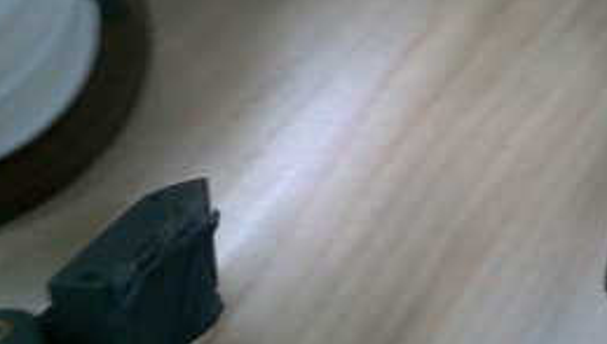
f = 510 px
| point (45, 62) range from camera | 11.0 cm |
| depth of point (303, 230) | 12.9 cm |
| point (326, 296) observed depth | 12.3 cm |
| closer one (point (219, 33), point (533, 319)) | Point (533, 319) |
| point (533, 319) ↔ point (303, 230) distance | 6.4 cm |
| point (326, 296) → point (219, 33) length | 8.0 cm |
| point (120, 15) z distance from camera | 13.5 cm |
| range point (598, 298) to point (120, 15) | 14.5 cm |
